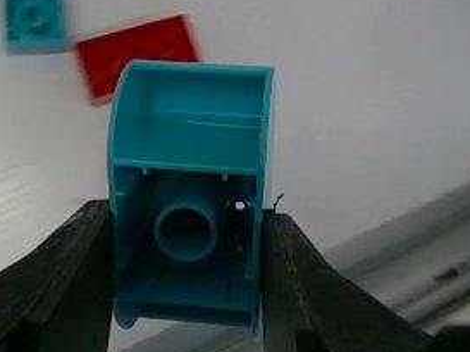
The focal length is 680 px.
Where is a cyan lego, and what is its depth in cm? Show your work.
Location: (190, 121)
Edges: (177, 320), (193, 63)
Size in pixels = sqrt((193 - 177)^2 + (320 - 63)^2) = 257 px
Real size ≈ 5.5 cm
Distance from the camera = focal length * real size / size in pixels = 680 * 5.5 / 257 = 14.6 cm
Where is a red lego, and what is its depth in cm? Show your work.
Location: (105, 54)
Edges: (82, 74), (192, 38)
Size in pixels = sqrt((192 - 82)^2 + (74 - 38)^2) = 116 px
Real size ≈ 6.3 cm
Distance from the camera = focal length * real size / size in pixels = 680 * 6.3 / 116 = 36.9 cm
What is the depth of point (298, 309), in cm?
8.8
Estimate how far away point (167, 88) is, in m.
0.147
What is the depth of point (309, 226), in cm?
39.9
